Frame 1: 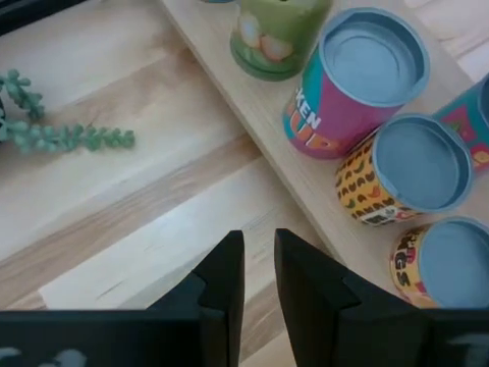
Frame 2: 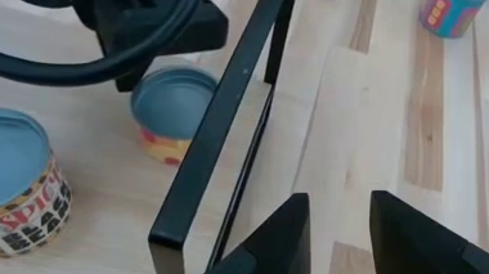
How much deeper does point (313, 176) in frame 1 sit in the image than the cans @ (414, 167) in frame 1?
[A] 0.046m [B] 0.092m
[A]
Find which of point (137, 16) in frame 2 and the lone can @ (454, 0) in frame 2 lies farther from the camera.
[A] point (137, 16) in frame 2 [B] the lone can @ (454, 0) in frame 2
[B]
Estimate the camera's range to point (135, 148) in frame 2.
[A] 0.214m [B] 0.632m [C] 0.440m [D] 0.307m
[D]
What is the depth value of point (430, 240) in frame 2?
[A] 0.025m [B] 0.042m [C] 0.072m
[C]
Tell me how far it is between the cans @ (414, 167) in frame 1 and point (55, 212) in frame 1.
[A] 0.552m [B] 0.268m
[B]
